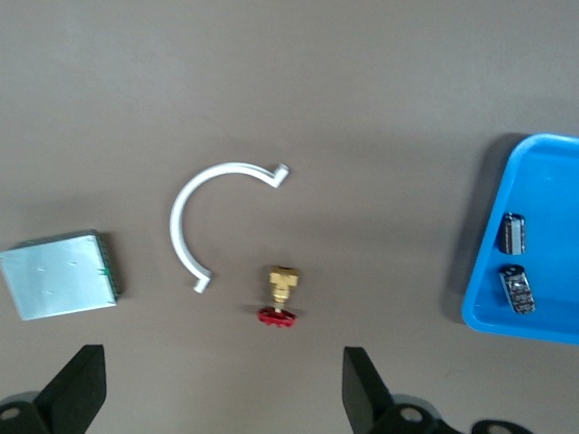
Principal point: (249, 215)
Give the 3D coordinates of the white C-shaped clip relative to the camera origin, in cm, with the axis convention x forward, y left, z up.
48.9, -3.1, 4.4

